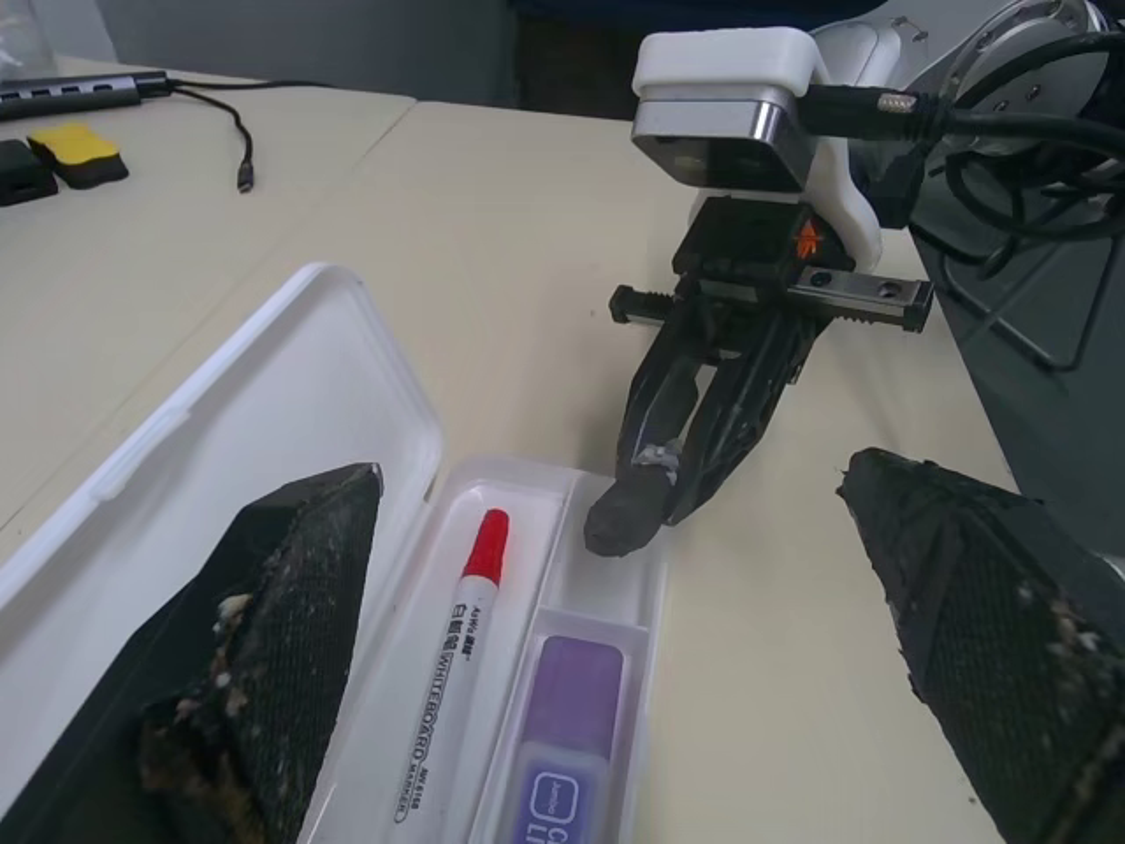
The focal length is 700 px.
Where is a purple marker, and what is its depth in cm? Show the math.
Pixel: (559, 772)
Edges: (520, 737), (610, 755)
Size in pixels = sqrt((610 - 520)**2 + (755 - 737)**2) = 92 px
Actual size ~ 2.7 cm
Distance from the camera = focal length * actual size / size in pixels = 700 * 2.7 / 92 = 20.5 cm
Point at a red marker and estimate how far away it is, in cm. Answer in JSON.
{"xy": [435, 748], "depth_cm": 20.1}
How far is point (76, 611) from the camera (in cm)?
14.2
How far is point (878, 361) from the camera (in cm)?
35.8
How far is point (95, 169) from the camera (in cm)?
45.5
